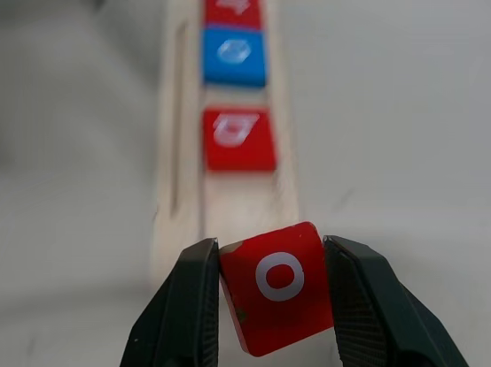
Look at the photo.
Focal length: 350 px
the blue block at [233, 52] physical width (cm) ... 3.0
